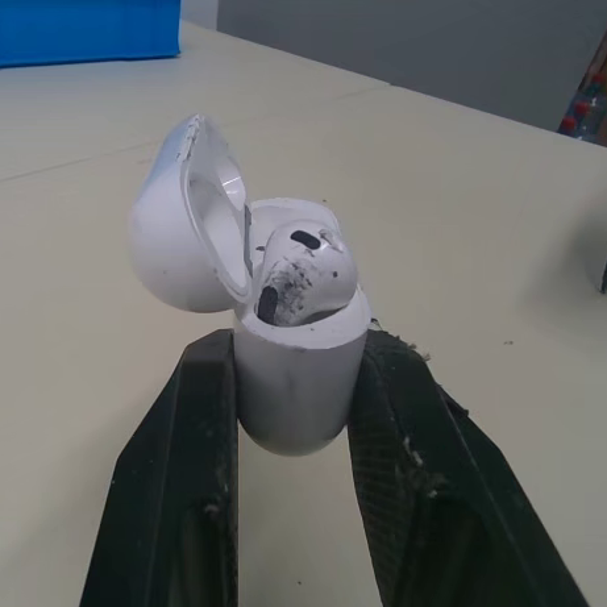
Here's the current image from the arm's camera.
is the earbud at (310, 275) thinner than 3cm across
Yes or no? -> yes
